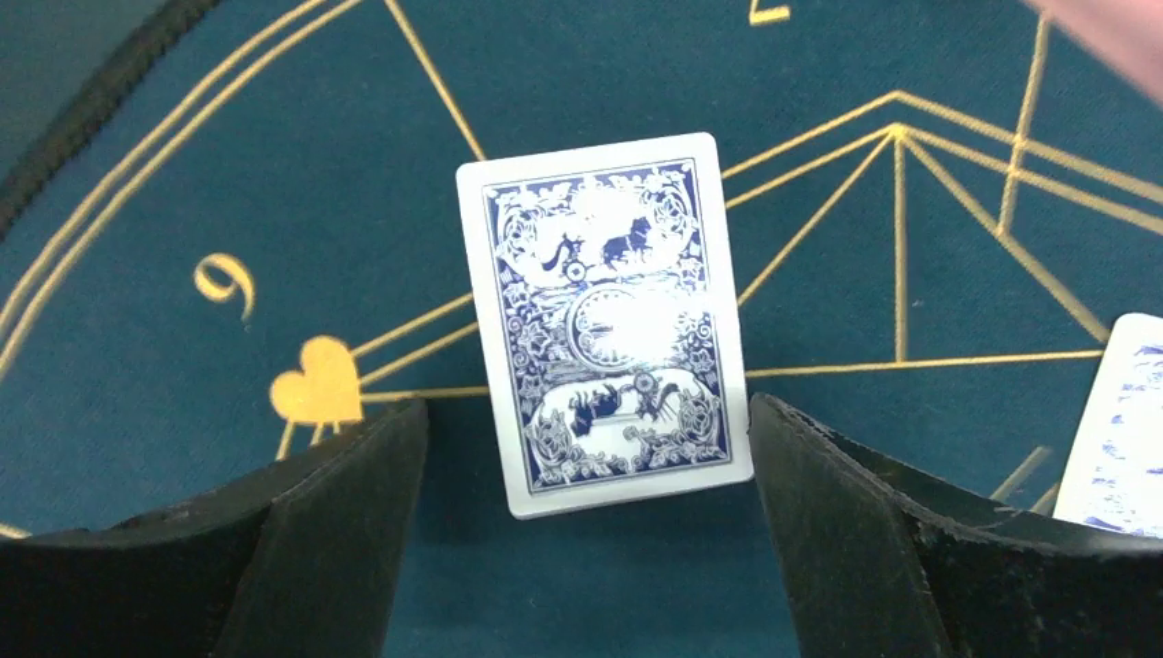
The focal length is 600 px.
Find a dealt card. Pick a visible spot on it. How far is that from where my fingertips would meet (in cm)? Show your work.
Where the fingertips would meet: pixel (584, 442), depth ≈ 14.8 cm
Dealt card: pixel (595, 222), depth ≈ 14.8 cm
Ahead = object depth - fingertip depth = 14.8 - 14.8 = 0.0 cm
Right of the fingertips ≈ 0.3 cm
Down from the fingertips ≈ -5.4 cm
Total distance = √(ahead² + right² + down²) = √(0.0² + 0.3² + (-5.4)²) = 5.4 cm
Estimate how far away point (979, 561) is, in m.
0.063
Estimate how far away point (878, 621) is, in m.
0.085
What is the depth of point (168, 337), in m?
0.147
